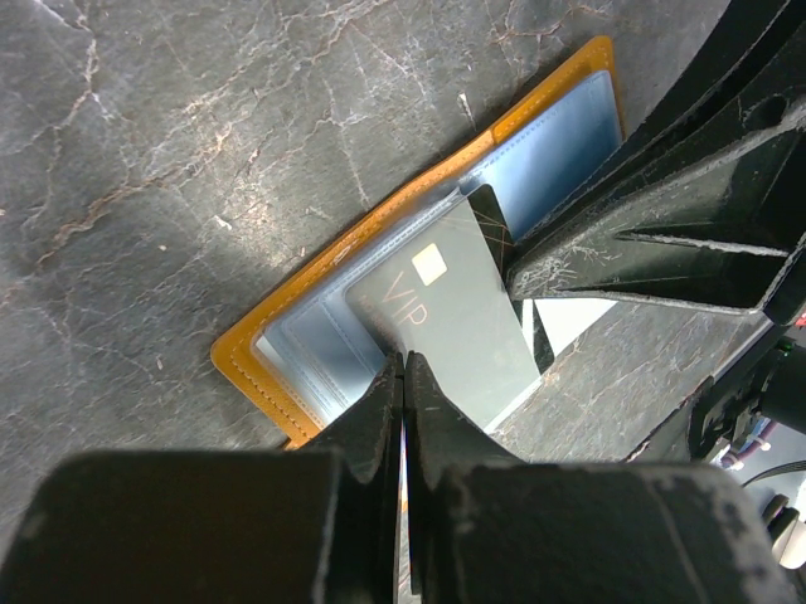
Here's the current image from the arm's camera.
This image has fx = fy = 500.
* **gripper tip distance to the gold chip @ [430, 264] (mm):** 32
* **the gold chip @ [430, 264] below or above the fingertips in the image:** above
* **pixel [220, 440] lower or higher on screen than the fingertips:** lower
